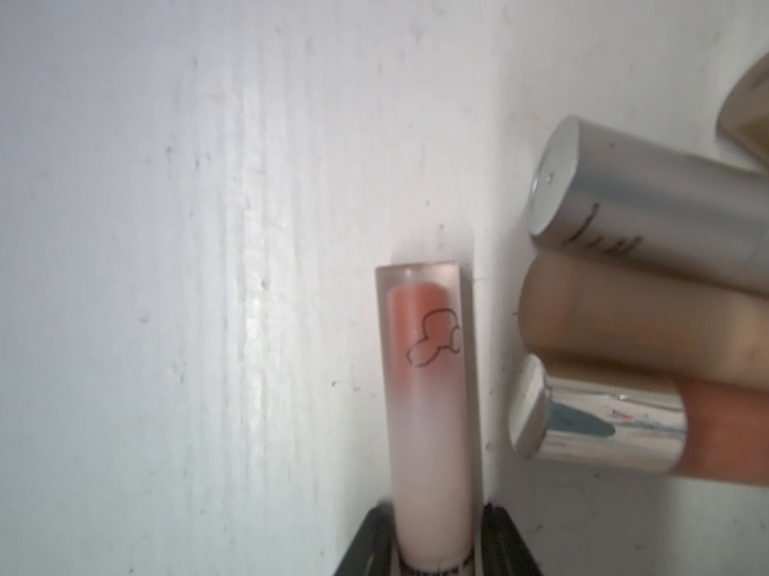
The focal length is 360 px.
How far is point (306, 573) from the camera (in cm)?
9.5
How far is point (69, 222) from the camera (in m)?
0.077
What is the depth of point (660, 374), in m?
0.081
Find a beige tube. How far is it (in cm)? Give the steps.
Location: (610, 313)
Opposite edges: (699, 377), (715, 287)
Size in the image = √((715 − 699)² + (377 − 287)²) = 91 px
Actual size ≈ 1.9 cm
Depth = focal length × actual size ÷ size in the image = 360 × 1.9 ÷ 91 = 7.5 cm
